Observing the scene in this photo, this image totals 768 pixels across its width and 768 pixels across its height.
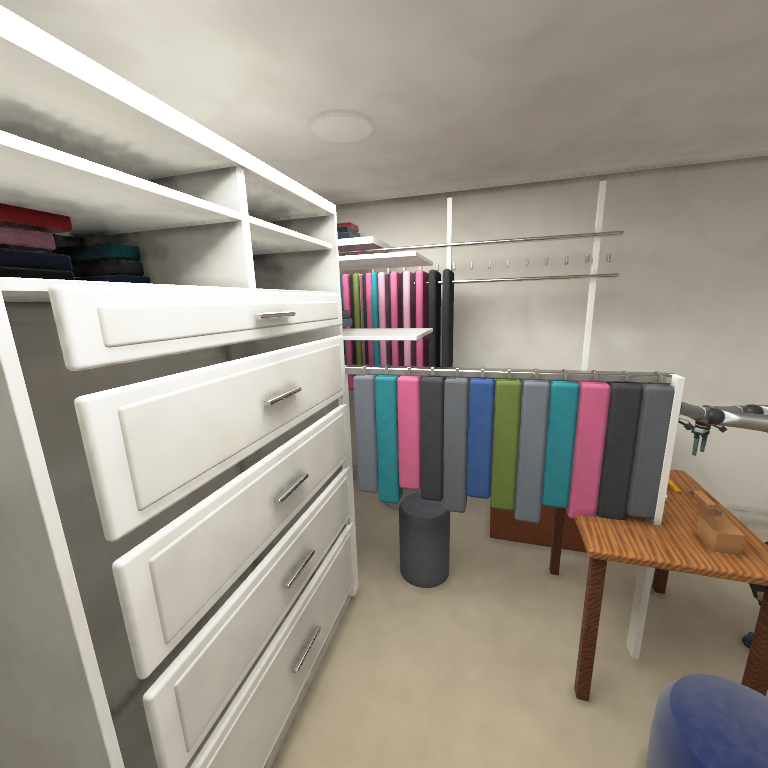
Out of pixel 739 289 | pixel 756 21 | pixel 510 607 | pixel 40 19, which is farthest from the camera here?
pixel 739 289

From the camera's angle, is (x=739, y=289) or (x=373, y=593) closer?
(x=373, y=593)

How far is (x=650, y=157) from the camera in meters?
2.36

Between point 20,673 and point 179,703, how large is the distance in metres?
0.36

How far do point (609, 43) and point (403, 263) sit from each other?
48.07 inches

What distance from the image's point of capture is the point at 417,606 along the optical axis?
217.0cm

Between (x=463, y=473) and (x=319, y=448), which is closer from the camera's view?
(x=319, y=448)

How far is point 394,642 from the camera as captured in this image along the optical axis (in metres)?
1.94

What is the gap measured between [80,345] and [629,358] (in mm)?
3385

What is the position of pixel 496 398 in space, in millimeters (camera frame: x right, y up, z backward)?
(532, -69, -1683)

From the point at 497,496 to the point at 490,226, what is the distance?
2232 millimetres

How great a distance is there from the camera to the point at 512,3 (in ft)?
3.60

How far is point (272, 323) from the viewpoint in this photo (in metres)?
1.25

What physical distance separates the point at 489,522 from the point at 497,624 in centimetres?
98.6

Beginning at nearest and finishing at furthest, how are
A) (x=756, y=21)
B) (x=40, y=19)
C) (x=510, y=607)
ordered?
(x=40, y=19) < (x=756, y=21) < (x=510, y=607)

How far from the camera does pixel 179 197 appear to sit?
0.94m

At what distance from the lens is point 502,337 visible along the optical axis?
123.00 inches

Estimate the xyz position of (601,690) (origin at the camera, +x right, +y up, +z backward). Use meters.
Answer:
(1.026, -1.446, -1.679)

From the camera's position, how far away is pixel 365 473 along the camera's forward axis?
1.97 metres

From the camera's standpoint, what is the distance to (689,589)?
2239mm

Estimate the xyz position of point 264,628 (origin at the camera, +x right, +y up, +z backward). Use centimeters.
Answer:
(-42.8, -87.6, -127.5)

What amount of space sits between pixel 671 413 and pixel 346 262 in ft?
5.62

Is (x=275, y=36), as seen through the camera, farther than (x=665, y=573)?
No
